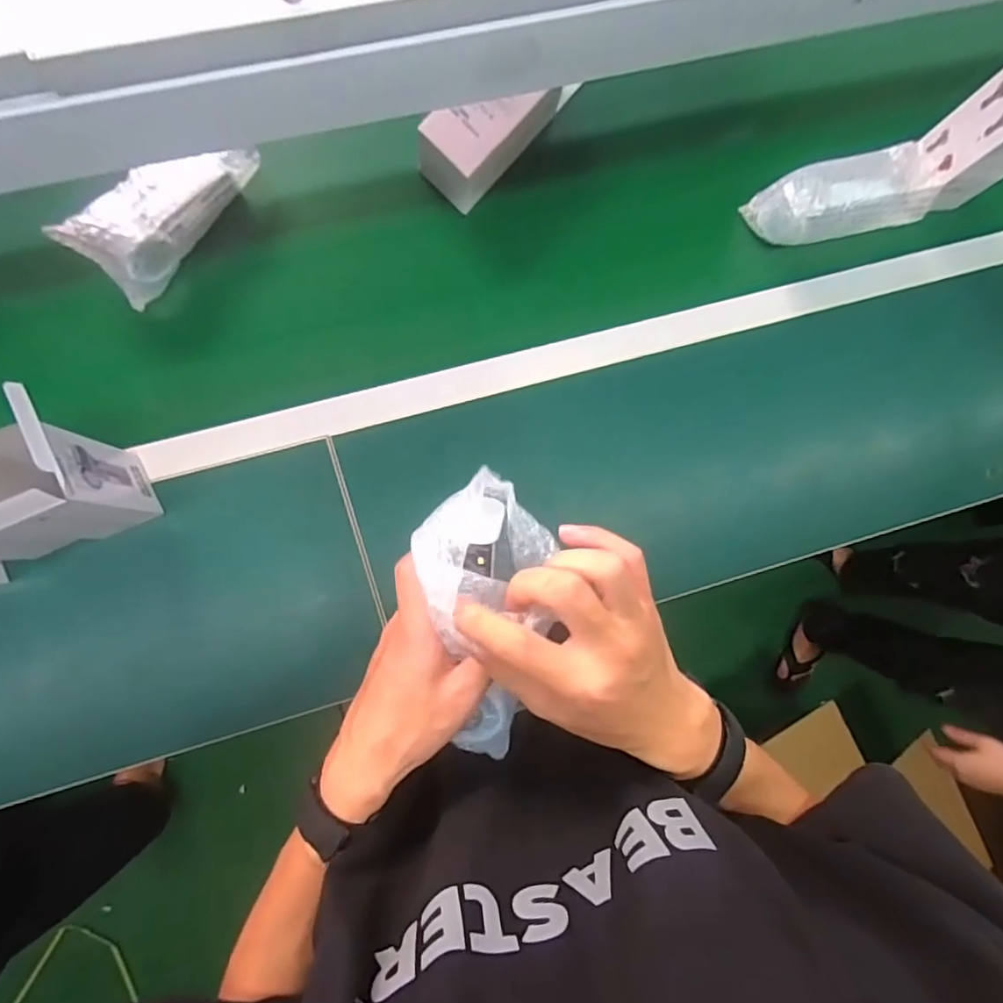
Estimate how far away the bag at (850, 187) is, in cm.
69.8
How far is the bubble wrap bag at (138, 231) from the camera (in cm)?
61.3
